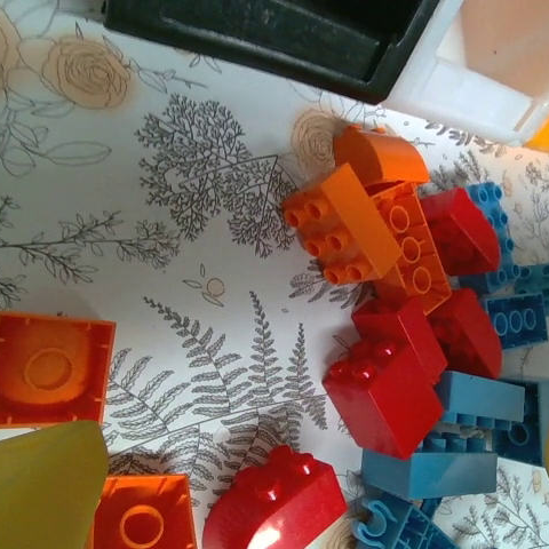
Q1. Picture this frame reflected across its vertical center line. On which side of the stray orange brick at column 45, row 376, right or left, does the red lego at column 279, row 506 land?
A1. left

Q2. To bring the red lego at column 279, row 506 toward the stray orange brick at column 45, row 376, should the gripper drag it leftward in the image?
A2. yes

